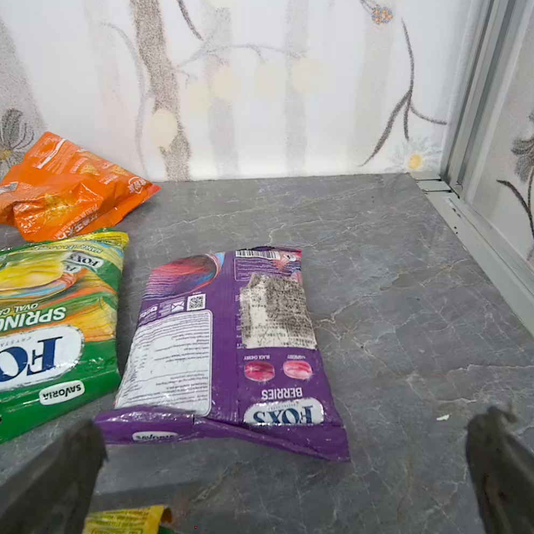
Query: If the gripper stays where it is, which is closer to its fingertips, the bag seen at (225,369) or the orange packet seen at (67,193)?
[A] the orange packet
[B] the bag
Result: [B]
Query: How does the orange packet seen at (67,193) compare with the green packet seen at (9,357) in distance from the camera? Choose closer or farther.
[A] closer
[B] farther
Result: [B]
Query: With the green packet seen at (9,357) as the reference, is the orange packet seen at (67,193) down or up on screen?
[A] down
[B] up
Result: [B]
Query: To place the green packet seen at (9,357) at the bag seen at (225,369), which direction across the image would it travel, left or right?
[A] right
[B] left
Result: [A]
